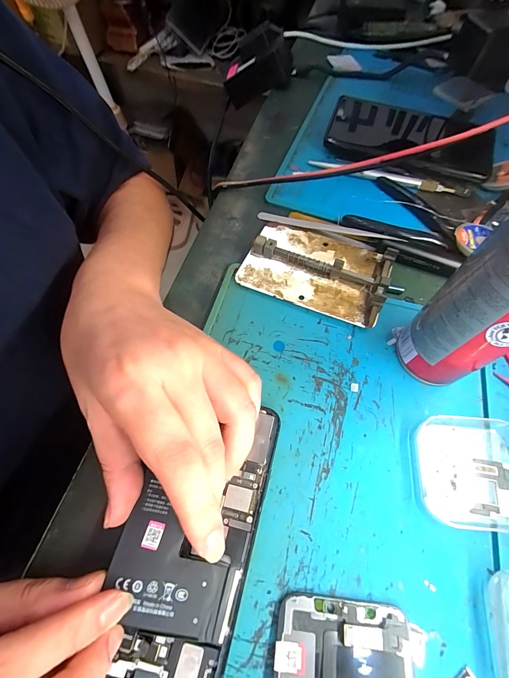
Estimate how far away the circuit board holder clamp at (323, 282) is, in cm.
24.5
